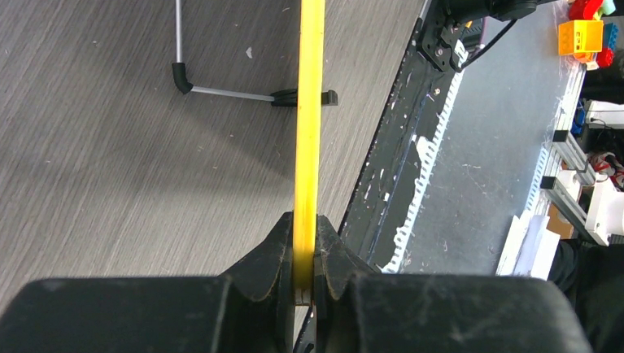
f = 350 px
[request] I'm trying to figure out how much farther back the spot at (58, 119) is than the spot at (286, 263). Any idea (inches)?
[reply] 6.4 in.
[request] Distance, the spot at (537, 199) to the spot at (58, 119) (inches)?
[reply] 33.8 in.
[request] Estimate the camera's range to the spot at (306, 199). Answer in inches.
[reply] 3.9 in.
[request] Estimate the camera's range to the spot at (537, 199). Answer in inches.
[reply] 30.3 in.
